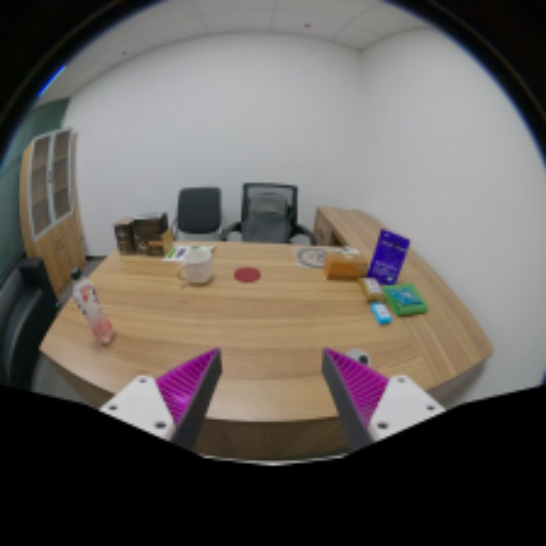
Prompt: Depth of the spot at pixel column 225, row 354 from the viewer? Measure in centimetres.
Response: About 45 cm

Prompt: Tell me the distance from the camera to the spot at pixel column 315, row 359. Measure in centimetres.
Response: About 45 cm

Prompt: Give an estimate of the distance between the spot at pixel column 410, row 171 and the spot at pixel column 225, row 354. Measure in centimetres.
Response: About 143 cm

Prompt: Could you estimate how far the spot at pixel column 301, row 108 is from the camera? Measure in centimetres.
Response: About 145 cm

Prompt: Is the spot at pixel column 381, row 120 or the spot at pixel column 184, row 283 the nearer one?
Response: The spot at pixel column 184, row 283

